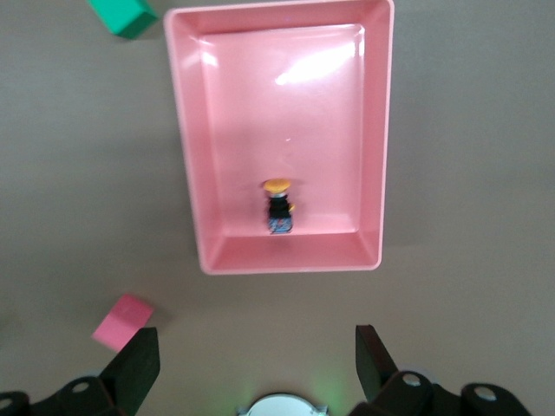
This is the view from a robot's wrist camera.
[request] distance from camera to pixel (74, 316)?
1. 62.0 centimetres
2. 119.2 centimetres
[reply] 1. 62.0 centimetres
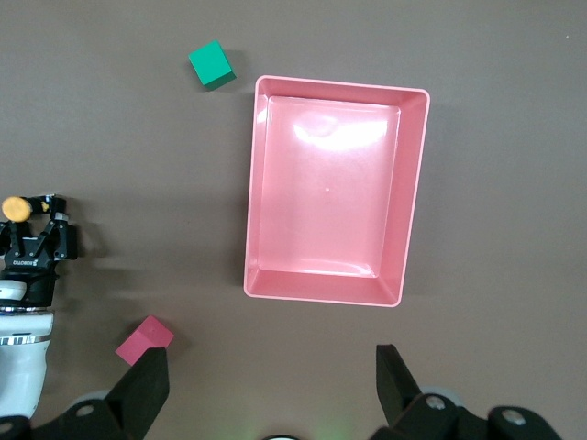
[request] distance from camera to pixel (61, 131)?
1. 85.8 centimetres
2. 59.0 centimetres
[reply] 2. 59.0 centimetres
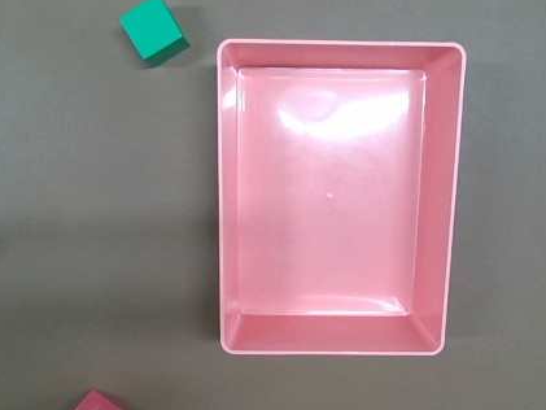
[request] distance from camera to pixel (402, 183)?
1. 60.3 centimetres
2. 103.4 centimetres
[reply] 1. 60.3 centimetres
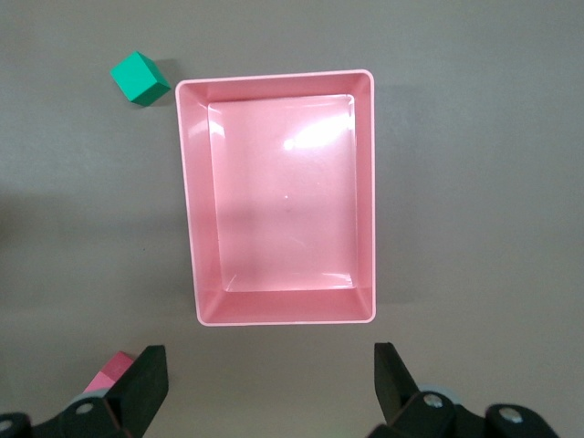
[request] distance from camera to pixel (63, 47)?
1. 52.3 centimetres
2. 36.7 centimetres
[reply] 1. 52.3 centimetres
